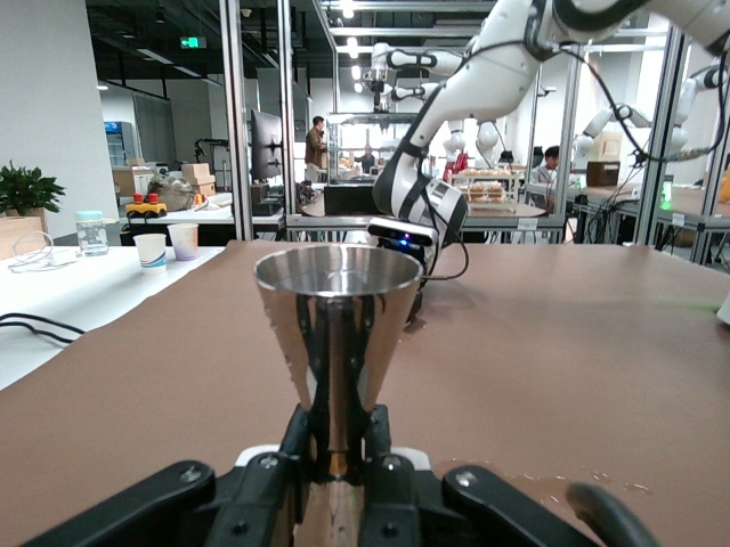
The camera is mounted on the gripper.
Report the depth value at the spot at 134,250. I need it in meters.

Approximately 1.243m

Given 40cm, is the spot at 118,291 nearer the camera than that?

No

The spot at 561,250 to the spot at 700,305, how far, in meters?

Approximately 0.478m

